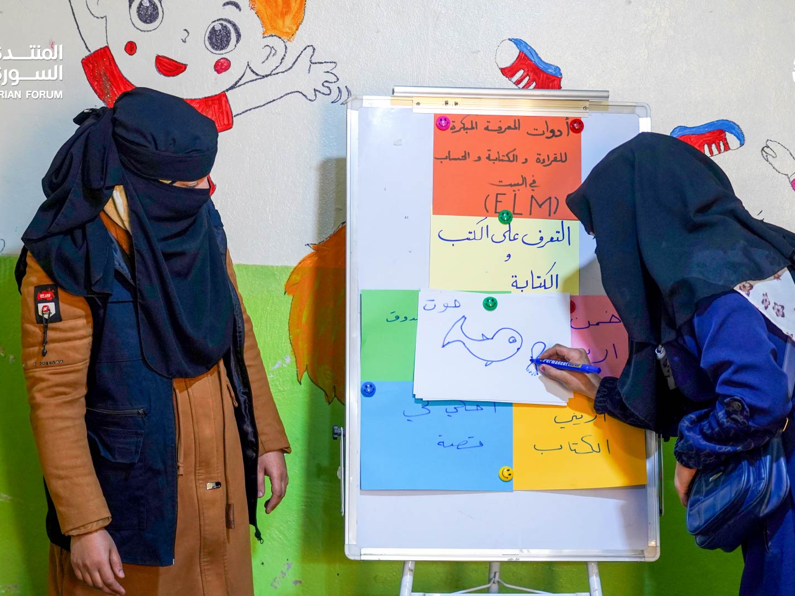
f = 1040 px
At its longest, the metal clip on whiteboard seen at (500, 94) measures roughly 0.43 m.
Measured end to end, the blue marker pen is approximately 0.13 m.
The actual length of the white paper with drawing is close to 0.29 m.
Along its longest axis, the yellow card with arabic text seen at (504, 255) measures 0.29 m.
